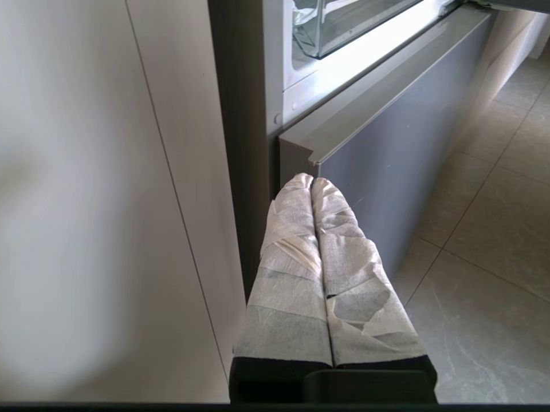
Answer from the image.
**Is the spot at (29, 254) nearer to the camera than the spot at (468, 339), or the other way round?**
the spot at (29, 254)

**Please report the distance between the lens and the spot at (309, 161). Round it.**
36 cm

**Need depth of the spot at (55, 133) from the camera. Round it.**
23 cm

